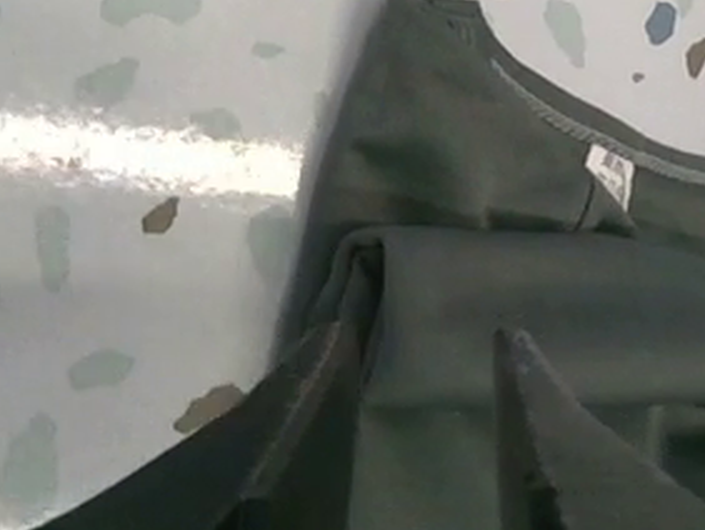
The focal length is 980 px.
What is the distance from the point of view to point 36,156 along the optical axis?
209mm

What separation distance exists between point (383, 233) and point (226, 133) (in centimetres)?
4.3

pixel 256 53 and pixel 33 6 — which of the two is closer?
pixel 33 6

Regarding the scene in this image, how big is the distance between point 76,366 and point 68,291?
0.053 feet

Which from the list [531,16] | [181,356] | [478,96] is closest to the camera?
[181,356]

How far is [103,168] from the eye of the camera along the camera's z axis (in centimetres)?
21.7

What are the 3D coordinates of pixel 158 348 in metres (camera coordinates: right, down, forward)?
(-0.043, 0.018, 0.227)

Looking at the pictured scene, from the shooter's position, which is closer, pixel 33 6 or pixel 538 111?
pixel 33 6

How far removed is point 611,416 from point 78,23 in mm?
168

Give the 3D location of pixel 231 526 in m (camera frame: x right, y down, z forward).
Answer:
(-0.009, 0.020, 0.080)

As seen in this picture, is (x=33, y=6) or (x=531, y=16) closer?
(x=33, y=6)

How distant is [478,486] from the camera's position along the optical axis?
0.245 m

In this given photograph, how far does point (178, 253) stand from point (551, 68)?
0.397 feet

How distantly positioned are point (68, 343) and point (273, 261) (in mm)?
50

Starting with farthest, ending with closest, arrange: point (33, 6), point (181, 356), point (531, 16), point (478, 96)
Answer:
1. point (531, 16)
2. point (478, 96)
3. point (181, 356)
4. point (33, 6)

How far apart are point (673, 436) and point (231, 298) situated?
14.3cm

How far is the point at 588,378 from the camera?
0.240 meters

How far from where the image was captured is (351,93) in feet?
0.790

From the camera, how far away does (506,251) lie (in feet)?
0.775

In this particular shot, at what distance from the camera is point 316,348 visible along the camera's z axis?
133mm

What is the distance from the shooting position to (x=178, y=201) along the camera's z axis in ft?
0.740

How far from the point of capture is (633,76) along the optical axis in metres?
0.294

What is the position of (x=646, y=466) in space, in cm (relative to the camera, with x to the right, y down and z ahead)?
(2.8, 1.9, 9.1)
